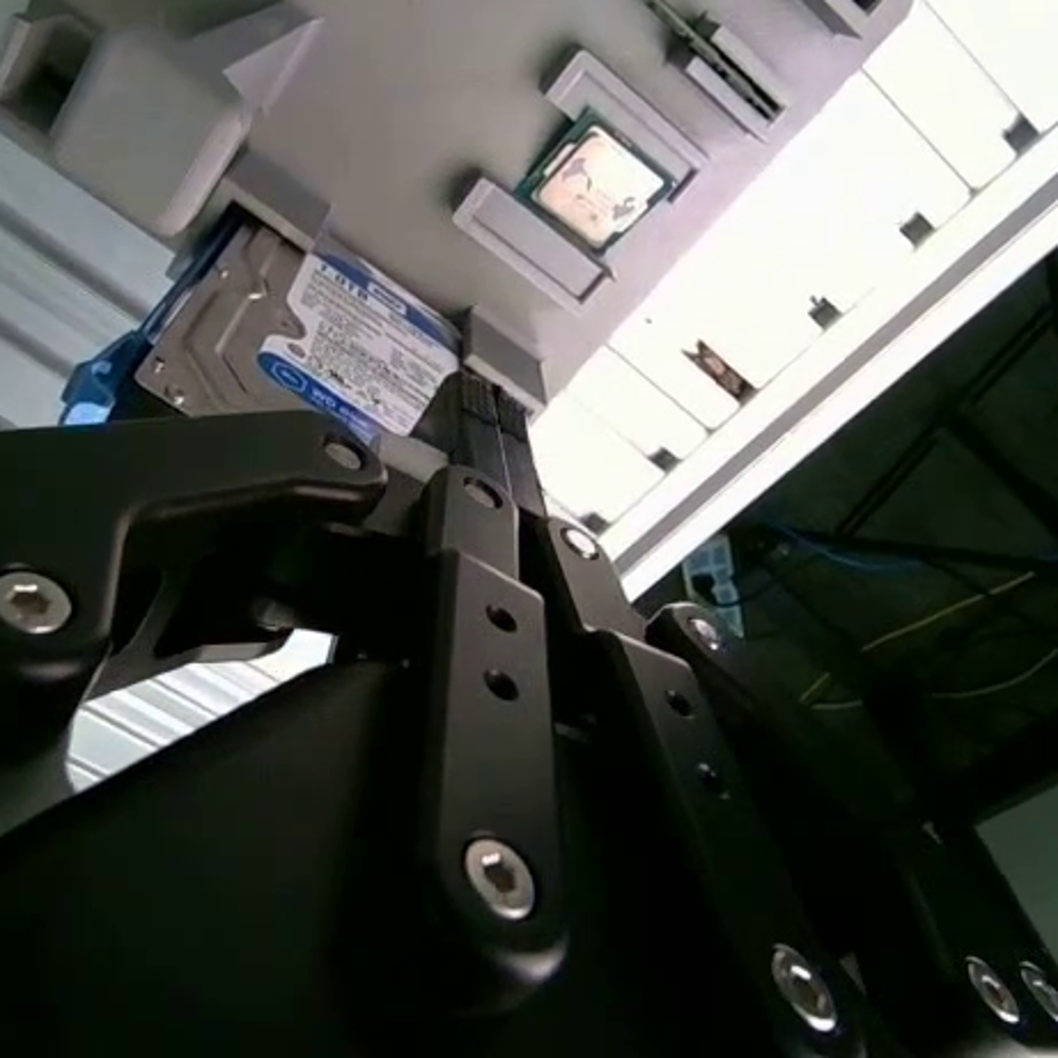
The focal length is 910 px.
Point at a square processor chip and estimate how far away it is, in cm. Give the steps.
Position in the image: (597, 187)
Endpoints: (555, 154), (638, 219)
Span in the image = sqrt((638 - 555)**2 + (219 - 154)**2) = 105 px
Physical span ~ 3.5 cm
Distance = focal length * physical span / span in the image = 910 * 3.5 / 105 = 30.3 cm
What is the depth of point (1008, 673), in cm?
144.6
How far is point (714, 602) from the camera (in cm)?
138.7
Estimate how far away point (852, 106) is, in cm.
29.5
